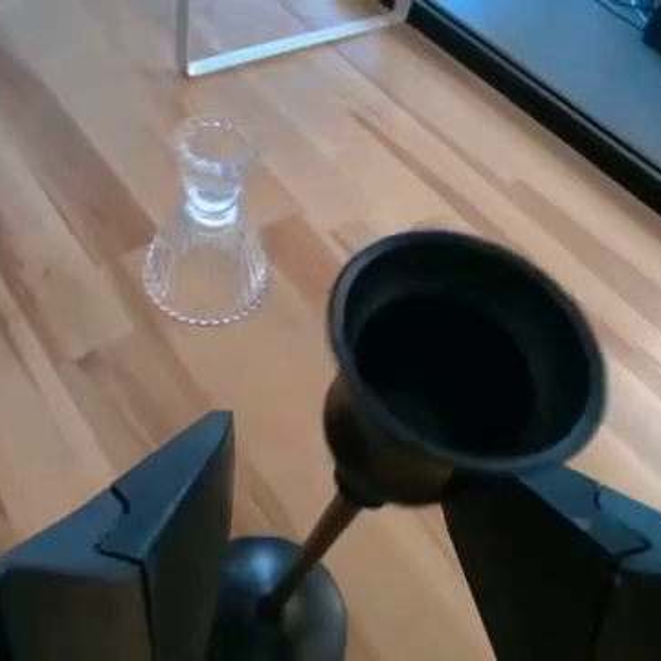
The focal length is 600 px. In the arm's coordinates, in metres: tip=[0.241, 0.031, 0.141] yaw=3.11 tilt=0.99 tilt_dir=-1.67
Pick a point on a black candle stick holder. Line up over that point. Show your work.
Black candle stick holder: at (461, 369)
Going straight down, the gripper lands at: (347, 432)
Error right in the image ≈ 0.012 m
Error up in the image ≈ -0.002 m
Image right, in the arm's axes = (cos(yaw), sin(yaw)) = (cos(3.11), sin(3.11)) = (-1.000, 0.032)
Image up, in the arm's axes = (-sin(yaw), cos(yaw)) = (-0.032, -1.000)
Move = error right * image right + error up * image up = 0.012 * (-1.000, 0.032) + (-0.002) * (-0.032, -1.000) = (-0.012, 0.002) m
Goal = tip + move = (0.241, 0.031) + (-0.012, 0.002) = (0.229, 0.033) m
Distance to move = sqrt((-0.012)^2 + 0.002^2) = 0.012 m
Lined up before the move (within 0.02 m)? 0.012 < 0.02, so yes
